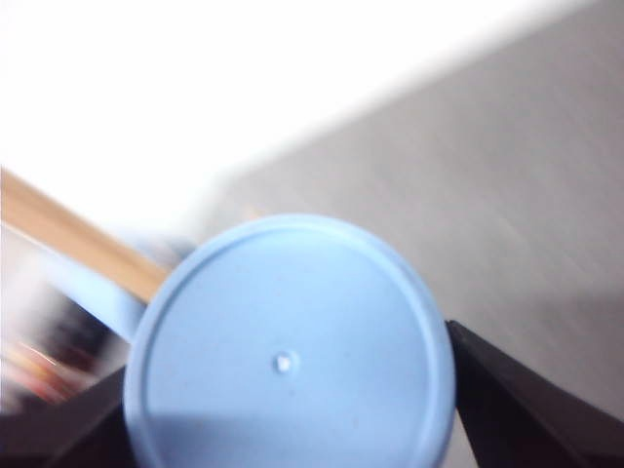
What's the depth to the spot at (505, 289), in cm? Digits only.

36.8

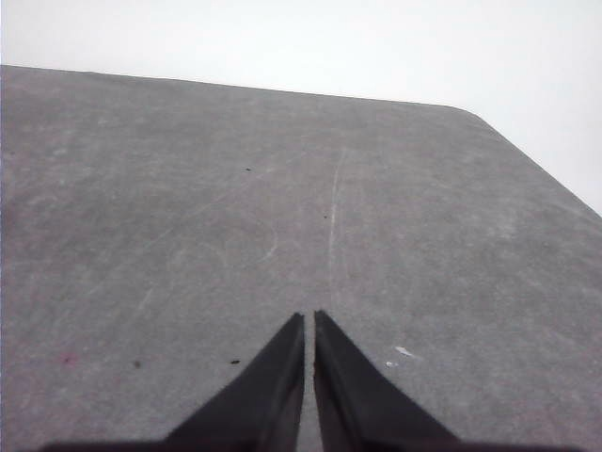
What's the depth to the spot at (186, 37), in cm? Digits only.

63.7

